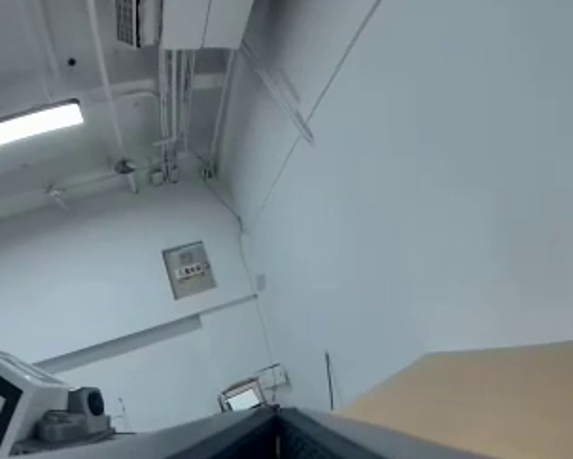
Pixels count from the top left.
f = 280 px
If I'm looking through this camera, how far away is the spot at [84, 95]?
194.1 cm.

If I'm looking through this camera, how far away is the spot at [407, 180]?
111.1 cm.

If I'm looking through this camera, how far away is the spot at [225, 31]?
160.7 cm.

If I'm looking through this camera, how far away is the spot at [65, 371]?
212.9 cm.

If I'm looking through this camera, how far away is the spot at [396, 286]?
126.0 cm.

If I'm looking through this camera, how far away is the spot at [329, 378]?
196.9 cm.

